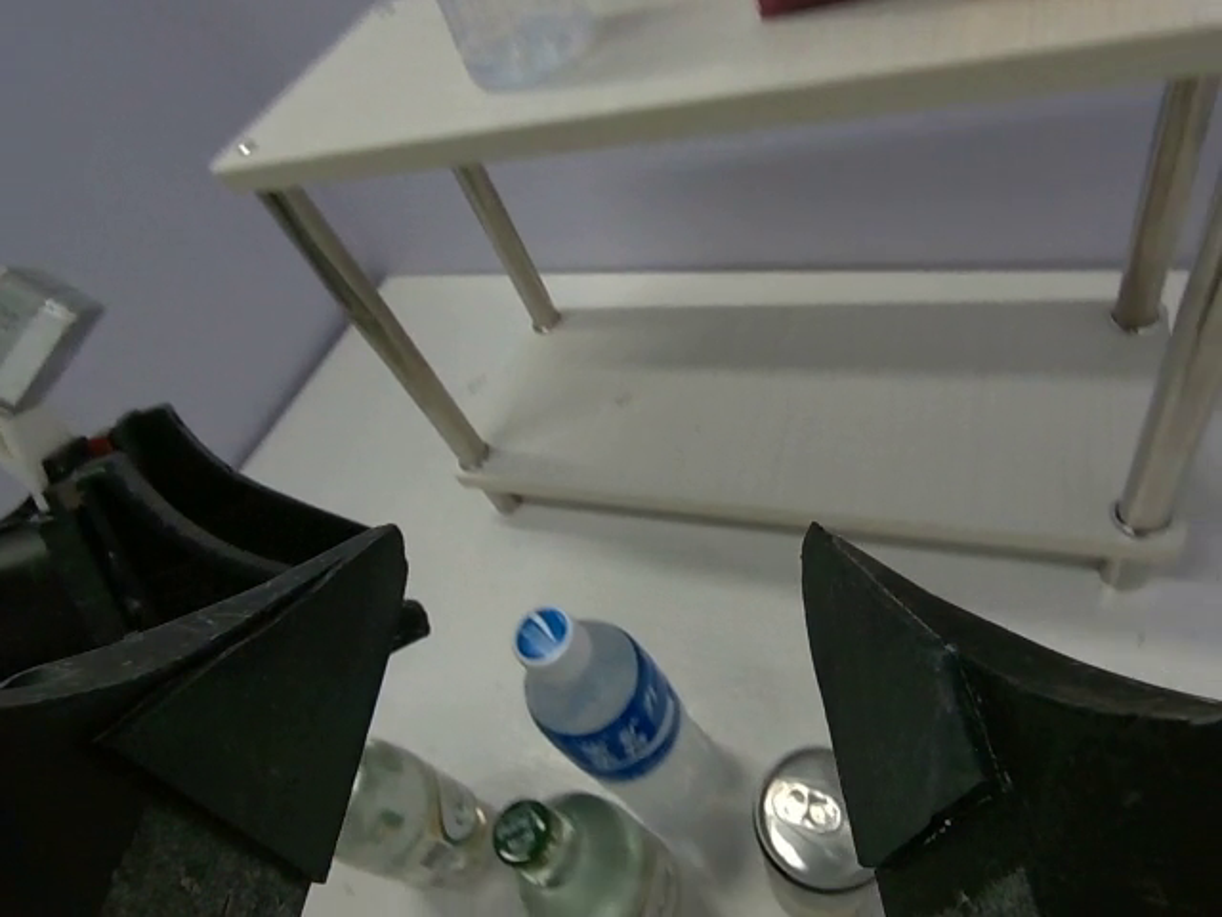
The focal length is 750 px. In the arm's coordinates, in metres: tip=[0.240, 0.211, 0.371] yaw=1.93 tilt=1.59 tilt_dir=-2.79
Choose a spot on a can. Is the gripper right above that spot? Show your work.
Can: at (816, 877)
Where the gripper would land: (797, 828)
Error right in the picture ≈ 0.004 m
Error up in the picture ≈ -0.018 m
Picture right, in the arm's axes = (cos(yaw), sin(yaw)) = (cos(1.93), sin(1.93)) = (-0.352, 0.936)
Picture up, in the arm's axes = (-sin(yaw), cos(yaw)) = (-0.936, -0.352)
Move = error right × picture right + error up × picture up = 0.004 × (-0.352, 0.936) + (-0.018) × (-0.936, -0.352) = (0.015, 0.010) m
New position = tip + move = (0.240, 0.211) + (0.015, 0.010) = (0.255, 0.221) m
Distance to move = √(0.015² + 0.010²) = 0.018 m
Lined up (within 0.02 m)? 0.018 < 0.02, so yes
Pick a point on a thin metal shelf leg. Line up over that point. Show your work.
Thin metal shelf leg: at (291, 205)
Where the gripper would land: (797, 828)
Error right in the picture ≈ -0.216 m
Error up in the picture ≈ 0.306 m
Picture right, in the arm's axes = (cos(yaw), sin(yaw)) = (cos(1.93), sin(1.93)) = (-0.352, 0.936)
Picture up, in the arm's axes = (-sin(yaw), cos(yaw)) = (-0.936, -0.352)
Move = error right × picture right + error up × picture up = -0.216 × (-0.352, 0.936) + 0.306 × (-0.936, -0.352) = (-0.210, -0.310) m
New position = tip + move = (0.240, 0.211) + (-0.210, -0.310) = (0.030, -0.099) m
Distance to move = √((-0.210)² + (-0.310)²) = 0.374 m
Lined up before moving (within 0.02 m)? 0.374 ≥ 0.02, so no
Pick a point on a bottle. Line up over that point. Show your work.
Bottle: at (510, 42)
Where the gripper would land: (797, 828)
Error right in the picture ≈ -0.048 m
Error up in the picture ≈ 0.271 m
Picture right, in the arm's axes = (cos(yaw), sin(yaw)) = (cos(1.93), sin(1.93)) = (-0.352, 0.936)
Picture up, in the arm's axes = (-sin(yaw), cos(yaw)) = (-0.936, -0.352)
Move = error right × picture right + error up × picture up = -0.048 × (-0.352, 0.936) + 0.271 × (-0.936, -0.352) = (-0.237, -0.140) m
New position = tip + move = (0.240, 0.211) + (-0.237, -0.140) = (0.003, 0.071) m
Distance to move = √((-0.237)² + (-0.140)²) = 0.275 m
Lined up before moving (within 0.02 m)? 0.275 ≥ 0.02, so no
